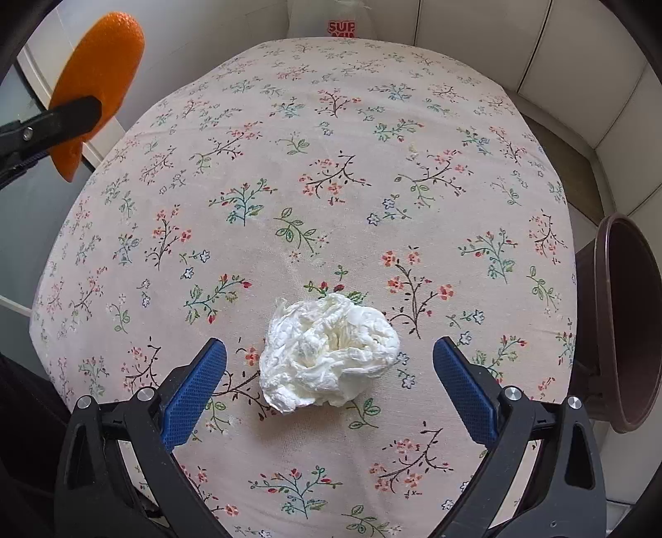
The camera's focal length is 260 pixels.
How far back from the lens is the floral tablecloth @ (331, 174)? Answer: 7.7 inches
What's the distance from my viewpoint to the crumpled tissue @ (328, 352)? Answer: 5.0 inches
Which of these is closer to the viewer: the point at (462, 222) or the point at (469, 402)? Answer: the point at (469, 402)
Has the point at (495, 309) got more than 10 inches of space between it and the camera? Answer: no
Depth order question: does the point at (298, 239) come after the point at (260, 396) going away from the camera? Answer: yes
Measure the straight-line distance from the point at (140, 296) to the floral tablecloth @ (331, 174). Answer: 7.4 inches
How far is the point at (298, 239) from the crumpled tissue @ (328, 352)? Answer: 3.3 inches
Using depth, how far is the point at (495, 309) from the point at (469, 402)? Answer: 4.2 inches
